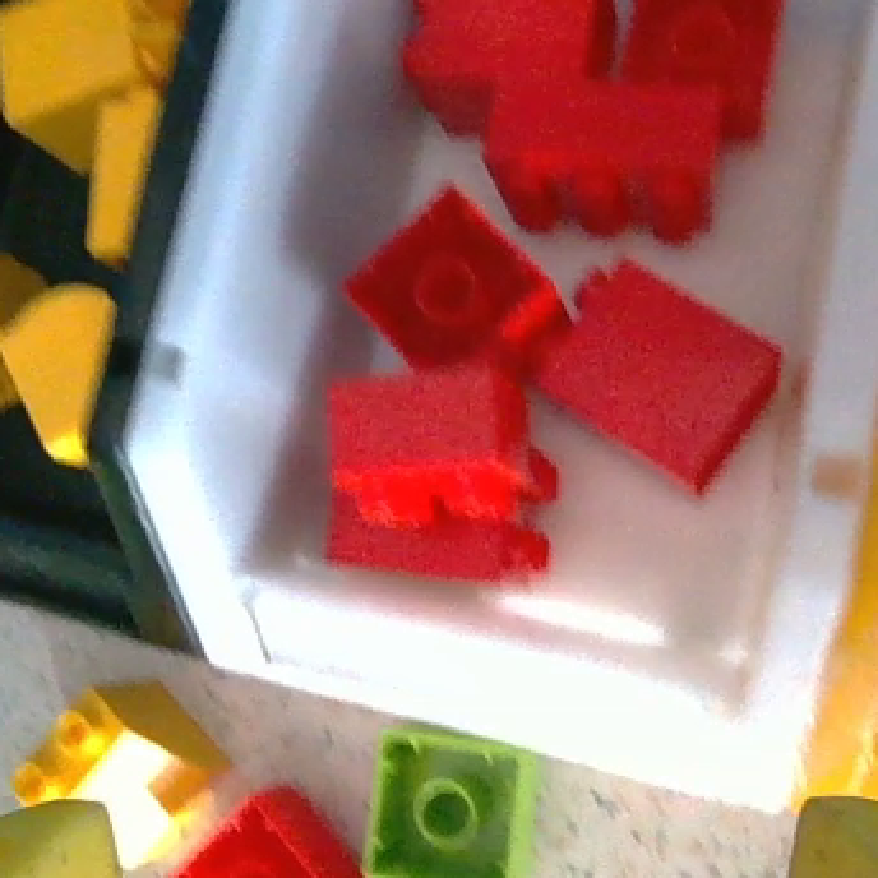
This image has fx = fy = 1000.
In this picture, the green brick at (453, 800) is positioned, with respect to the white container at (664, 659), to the left.
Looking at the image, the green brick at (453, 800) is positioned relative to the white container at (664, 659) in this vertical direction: down.
